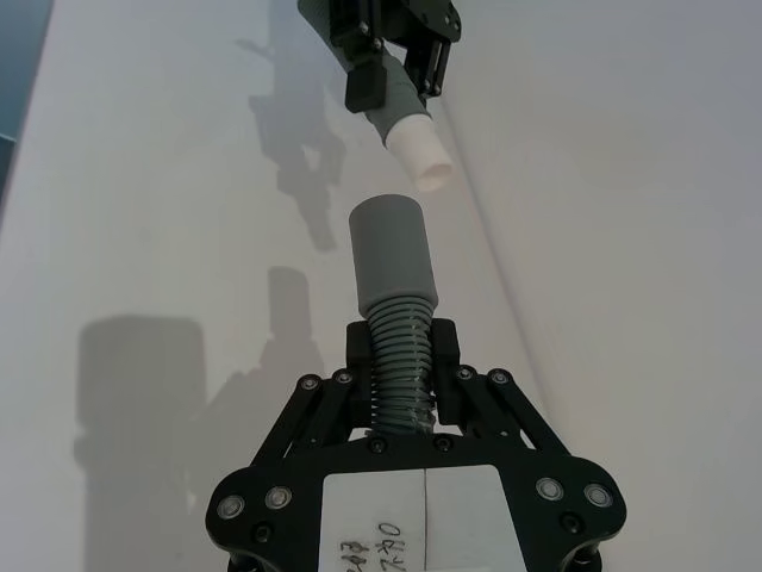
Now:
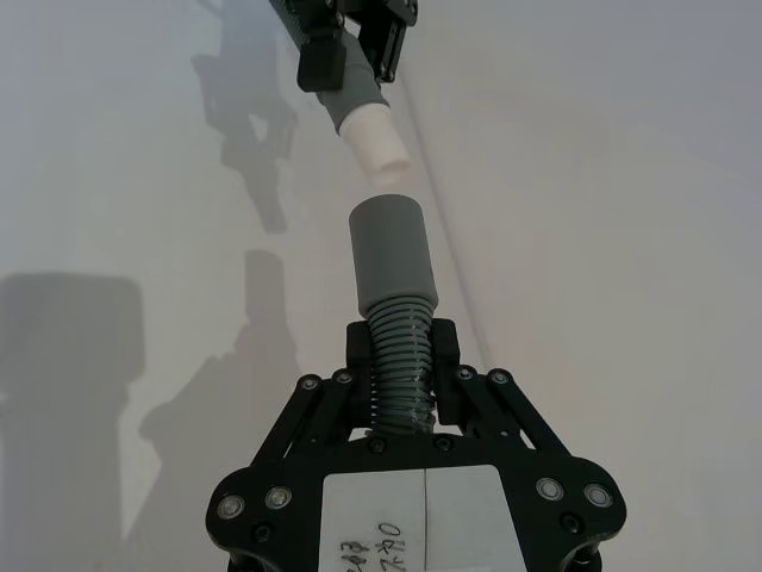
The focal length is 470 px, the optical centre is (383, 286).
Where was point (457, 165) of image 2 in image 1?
[505, 183]
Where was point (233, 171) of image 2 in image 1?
[287, 198]
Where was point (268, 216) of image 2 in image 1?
[320, 238]
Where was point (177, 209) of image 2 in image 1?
[238, 234]
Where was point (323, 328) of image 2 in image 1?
hidden
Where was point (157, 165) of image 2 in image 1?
[219, 195]
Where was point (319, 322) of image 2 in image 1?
hidden
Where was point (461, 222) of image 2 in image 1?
[511, 238]
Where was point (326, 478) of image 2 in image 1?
on the gripper
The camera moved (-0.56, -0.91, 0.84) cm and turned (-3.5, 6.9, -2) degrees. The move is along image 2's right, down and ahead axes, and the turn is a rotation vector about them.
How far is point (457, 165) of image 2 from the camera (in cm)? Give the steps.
Match in image 1: (505, 183)
Lens distortion: small
Without the rotation = (505, 183) rotated by (3.5, -6.9, 2) degrees = (451, 159)
Shift in x = 451 - 457 = -6 px, too small to triangulate
Depth by eye ≈ 53.5 cm
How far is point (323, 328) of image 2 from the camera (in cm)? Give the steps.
Match in image 1: hidden, so can't triangulate
Depth by eye ≈ 30.6 cm
